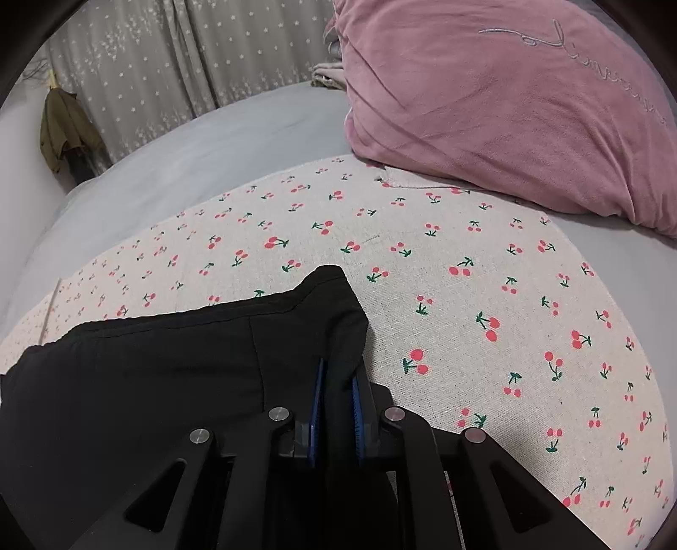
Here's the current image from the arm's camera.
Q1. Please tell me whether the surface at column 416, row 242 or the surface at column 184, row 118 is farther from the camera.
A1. surface at column 184, row 118

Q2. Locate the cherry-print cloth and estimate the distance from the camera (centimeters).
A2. column 466, row 296, 14.4 centimeters

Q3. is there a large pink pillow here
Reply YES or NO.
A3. YES

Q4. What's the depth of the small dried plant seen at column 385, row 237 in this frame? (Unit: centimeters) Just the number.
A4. not in view

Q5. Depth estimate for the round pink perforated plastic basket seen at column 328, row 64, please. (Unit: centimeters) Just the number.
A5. not in view

